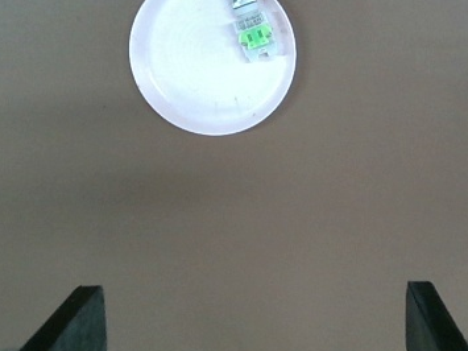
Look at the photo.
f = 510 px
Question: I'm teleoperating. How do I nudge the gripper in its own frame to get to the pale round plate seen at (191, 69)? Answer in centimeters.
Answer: Left: 10 centimeters, up: 6 centimeters and forward: 43 centimeters.

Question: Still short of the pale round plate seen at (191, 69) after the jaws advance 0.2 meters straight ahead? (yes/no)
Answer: Yes.

